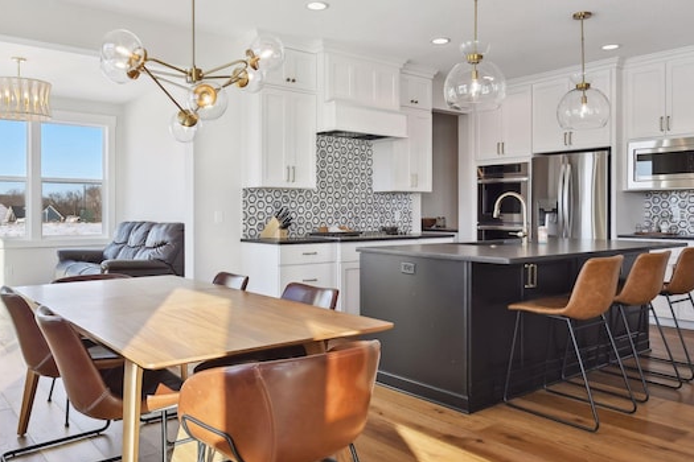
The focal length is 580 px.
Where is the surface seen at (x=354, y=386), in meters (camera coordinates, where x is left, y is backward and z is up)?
(-0.02, -1.56, -0.41)

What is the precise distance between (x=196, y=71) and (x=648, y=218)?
4991mm

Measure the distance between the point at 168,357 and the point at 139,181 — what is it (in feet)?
21.9

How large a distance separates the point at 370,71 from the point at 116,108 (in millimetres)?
4349

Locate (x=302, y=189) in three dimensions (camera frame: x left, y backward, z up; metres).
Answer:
(0.42, -5.51, 0.39)

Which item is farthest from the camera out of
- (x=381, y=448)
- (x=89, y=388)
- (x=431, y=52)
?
(x=431, y=52)

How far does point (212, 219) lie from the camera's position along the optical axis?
5005 millimetres

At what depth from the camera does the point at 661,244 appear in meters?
4.05

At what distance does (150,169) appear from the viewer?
24.5 ft

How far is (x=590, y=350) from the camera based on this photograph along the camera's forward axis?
3.97m

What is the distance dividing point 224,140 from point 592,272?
10.8ft

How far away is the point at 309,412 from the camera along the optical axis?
58.8 inches

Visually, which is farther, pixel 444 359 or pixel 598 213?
pixel 598 213

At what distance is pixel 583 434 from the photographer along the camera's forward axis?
9.28ft

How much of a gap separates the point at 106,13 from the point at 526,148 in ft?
14.3

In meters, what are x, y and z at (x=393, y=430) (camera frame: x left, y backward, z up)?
(-0.23, -2.90, -0.99)

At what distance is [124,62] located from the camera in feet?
8.44

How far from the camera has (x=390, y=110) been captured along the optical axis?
5.70m

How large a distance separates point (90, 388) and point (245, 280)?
1.20 metres

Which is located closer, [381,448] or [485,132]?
[381,448]

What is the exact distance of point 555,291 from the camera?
12.3 feet

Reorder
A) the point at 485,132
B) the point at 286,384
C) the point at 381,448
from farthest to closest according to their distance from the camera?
the point at 485,132 > the point at 381,448 > the point at 286,384
